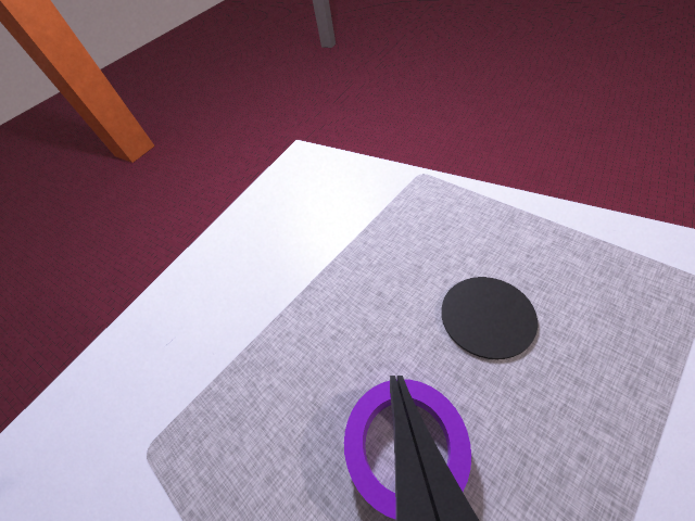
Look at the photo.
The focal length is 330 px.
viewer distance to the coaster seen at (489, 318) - 1.2ft
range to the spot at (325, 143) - 6.9ft
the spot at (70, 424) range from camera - 1.2ft
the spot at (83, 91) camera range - 6.4ft
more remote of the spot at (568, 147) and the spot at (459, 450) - The spot at (568, 147)
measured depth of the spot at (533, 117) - 6.3ft
